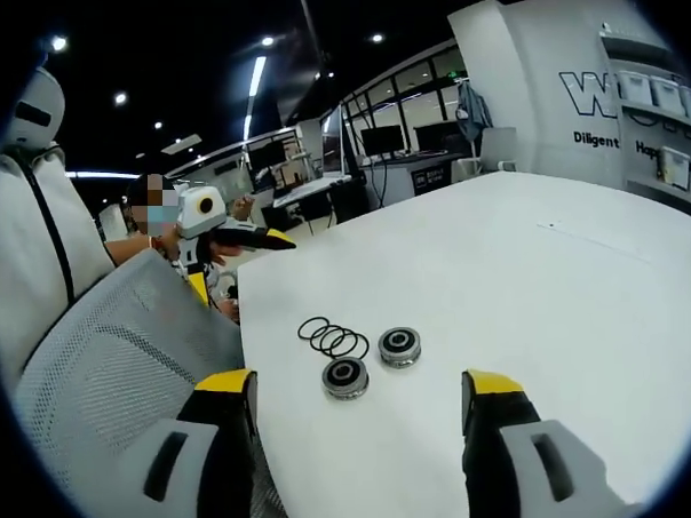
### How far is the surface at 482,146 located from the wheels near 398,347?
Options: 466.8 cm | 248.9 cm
248.9 cm

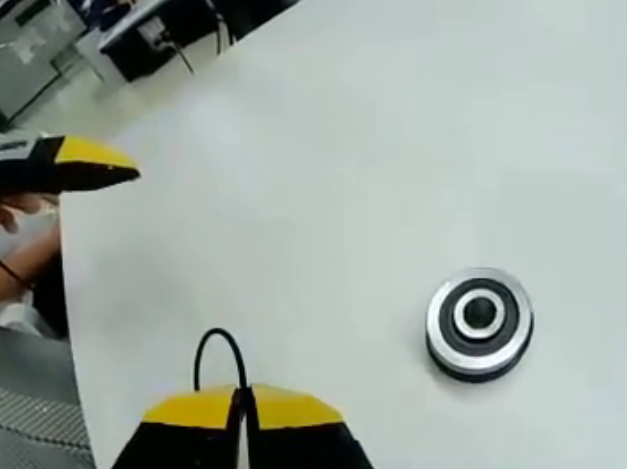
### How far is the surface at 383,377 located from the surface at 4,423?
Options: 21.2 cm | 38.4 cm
21.2 cm

